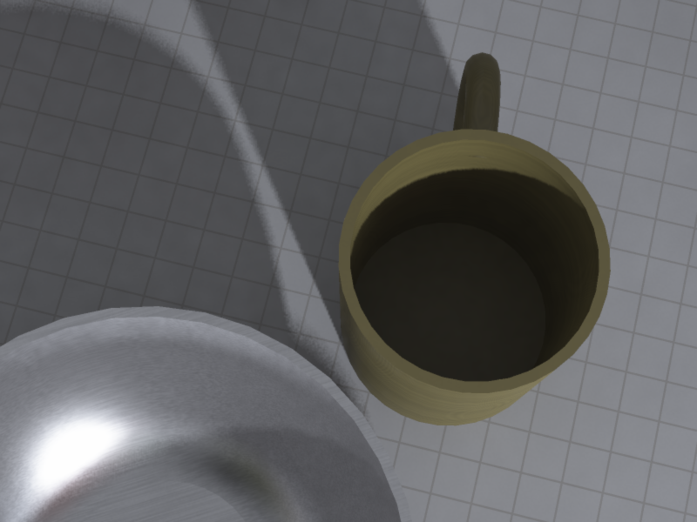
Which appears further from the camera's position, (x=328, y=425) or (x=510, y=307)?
(x=510, y=307)

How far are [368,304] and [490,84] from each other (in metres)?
0.095

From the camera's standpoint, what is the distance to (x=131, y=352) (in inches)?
14.03

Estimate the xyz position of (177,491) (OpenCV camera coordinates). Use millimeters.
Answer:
(-55, 74, 379)

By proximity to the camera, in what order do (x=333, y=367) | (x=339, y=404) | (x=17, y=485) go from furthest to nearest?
(x=333, y=367) > (x=17, y=485) > (x=339, y=404)

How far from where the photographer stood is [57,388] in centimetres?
35.9

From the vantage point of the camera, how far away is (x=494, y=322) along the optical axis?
392 mm

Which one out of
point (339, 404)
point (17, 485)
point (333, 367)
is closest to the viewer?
point (339, 404)

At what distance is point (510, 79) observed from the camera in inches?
16.37

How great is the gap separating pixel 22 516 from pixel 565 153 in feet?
0.714

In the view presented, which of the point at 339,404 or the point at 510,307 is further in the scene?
the point at 510,307

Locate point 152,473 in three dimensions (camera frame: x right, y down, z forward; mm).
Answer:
(-64, 69, 380)

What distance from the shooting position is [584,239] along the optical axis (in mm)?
323

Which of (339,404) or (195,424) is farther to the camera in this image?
(195,424)

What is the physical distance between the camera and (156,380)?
36.7 centimetres

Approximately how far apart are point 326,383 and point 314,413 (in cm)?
2.2

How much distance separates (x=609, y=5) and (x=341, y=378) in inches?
6.52

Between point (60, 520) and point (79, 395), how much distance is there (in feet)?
0.143

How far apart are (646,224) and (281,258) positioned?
0.413ft

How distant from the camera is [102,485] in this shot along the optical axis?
0.378 metres

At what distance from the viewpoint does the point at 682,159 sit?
409 mm

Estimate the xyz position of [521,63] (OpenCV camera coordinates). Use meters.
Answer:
(0.061, -0.070, 0.417)

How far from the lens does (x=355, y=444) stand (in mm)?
340
